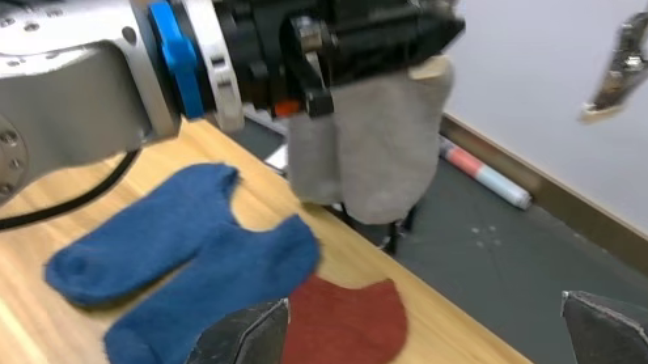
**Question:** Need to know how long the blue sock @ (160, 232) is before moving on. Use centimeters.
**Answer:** 17.9 centimeters

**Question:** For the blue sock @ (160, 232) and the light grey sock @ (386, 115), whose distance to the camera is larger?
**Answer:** the blue sock

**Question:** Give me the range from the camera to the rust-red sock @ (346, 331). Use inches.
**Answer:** 16.8 inches

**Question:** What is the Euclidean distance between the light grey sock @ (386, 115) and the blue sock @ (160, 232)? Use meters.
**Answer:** 0.231 meters

